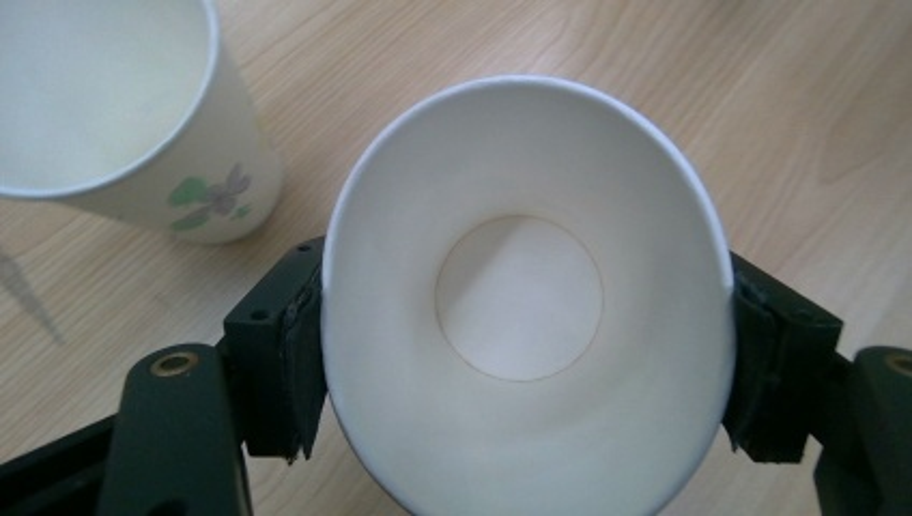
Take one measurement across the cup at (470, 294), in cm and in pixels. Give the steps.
Real span ~ 7.0 cm
Opposite edges: (323, 294), (730, 294)
Span in the image = 730 - 323 = 407 px
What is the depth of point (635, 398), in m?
0.091
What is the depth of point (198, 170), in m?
0.122
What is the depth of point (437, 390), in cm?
10.4
